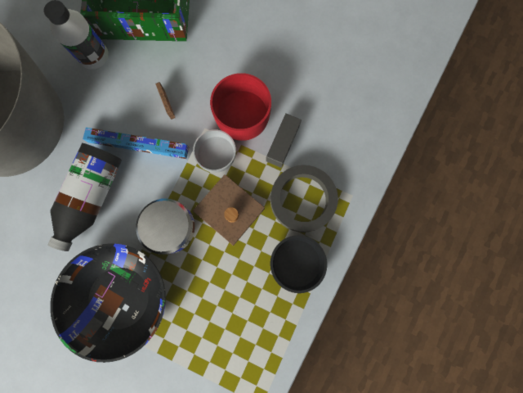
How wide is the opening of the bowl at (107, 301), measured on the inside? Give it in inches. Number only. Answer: 6.2
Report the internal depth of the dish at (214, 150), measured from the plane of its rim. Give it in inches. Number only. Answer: 0.8
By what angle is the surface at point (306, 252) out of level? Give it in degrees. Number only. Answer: 0
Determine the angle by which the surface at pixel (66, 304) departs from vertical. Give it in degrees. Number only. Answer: 41
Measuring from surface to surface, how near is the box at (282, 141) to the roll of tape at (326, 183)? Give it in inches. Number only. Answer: 0.4
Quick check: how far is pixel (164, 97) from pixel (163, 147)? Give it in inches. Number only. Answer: 3.3
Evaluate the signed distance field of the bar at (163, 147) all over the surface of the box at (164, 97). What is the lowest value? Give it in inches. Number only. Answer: 1.7
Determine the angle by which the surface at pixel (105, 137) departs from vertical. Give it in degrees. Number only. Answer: 90
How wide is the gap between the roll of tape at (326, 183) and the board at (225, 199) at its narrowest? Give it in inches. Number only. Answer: 0.4
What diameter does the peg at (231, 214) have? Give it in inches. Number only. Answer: 0.8
